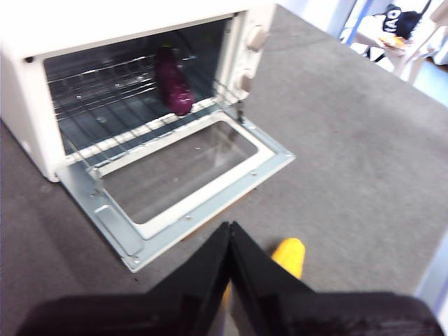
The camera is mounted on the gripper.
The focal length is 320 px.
Q1. Which is nearer to bumping into the bottom border of the picture: the oven at (150, 171) or the eggplant at (176, 94)?
A1. the oven

Q2. Were the oven at (150, 171) exchanged with an item placed at the very middle of the picture, in which direction, right or left, would the oven at (150, 171) be carried?
A2. right

Q3. If this photo were turned upside down, which would then appear higher in it: the oven at (150, 171) or the eggplant at (176, 94)?
A3. the oven

